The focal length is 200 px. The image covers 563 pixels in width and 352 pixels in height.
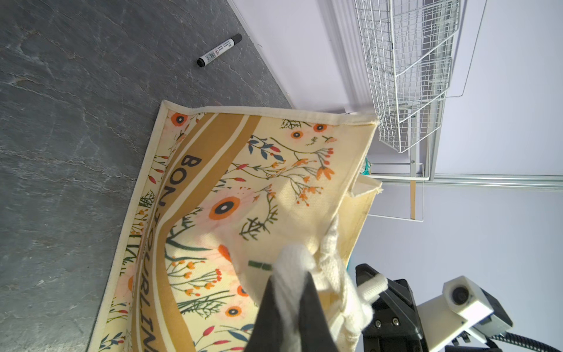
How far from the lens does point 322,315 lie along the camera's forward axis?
6.6cm

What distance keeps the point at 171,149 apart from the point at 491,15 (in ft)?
1.903

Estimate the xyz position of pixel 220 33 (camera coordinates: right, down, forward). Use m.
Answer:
(-0.130, -0.266, 0.402)

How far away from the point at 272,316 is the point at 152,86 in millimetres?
347

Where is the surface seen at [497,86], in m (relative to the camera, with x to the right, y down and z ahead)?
(0.477, -0.182, 0.441)

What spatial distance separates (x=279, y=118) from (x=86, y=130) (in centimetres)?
24.2

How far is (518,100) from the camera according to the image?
1.497 feet

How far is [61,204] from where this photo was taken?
0.728 feet

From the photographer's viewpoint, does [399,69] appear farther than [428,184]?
No

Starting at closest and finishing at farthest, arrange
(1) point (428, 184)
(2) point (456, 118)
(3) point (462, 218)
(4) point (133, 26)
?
(4) point (133, 26)
(2) point (456, 118)
(3) point (462, 218)
(1) point (428, 184)

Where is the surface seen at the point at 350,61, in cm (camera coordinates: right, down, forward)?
(16.7, -26.6, 50.2)

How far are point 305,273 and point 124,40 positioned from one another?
1.180ft

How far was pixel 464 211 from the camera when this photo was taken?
0.735m

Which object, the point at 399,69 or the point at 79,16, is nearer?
the point at 79,16

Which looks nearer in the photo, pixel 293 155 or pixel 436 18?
pixel 293 155

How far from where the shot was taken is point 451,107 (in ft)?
1.691

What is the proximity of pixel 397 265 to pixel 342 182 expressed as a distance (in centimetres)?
82.1

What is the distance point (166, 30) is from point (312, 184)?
1.148 feet

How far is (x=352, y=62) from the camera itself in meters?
0.505

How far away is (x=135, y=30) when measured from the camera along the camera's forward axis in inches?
11.00

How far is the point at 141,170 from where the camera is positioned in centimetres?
28.5

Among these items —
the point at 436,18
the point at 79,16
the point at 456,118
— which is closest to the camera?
the point at 79,16

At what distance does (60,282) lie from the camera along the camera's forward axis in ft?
0.728
